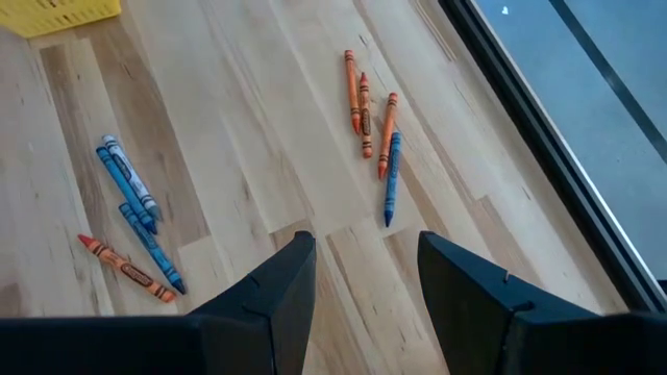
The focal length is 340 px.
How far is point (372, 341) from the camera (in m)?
0.279
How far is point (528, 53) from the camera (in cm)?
153.0
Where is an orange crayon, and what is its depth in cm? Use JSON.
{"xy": [367, 147], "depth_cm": 32.0}
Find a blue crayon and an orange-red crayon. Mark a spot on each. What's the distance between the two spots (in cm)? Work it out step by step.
Blue crayon: at (149, 243), depth: about 27.5 cm
Orange-red crayon: at (102, 251), depth: about 26.8 cm
Gap in the image plane: about 3.5 cm
Depth gap = 27.5 - 26.8 = 0.7 cm
Distance = sqrt(gap in the image plane^2 + depth gap^2) = sqrt(3.5^2 + 0.7^2) = 3.6 cm
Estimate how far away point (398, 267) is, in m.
0.299
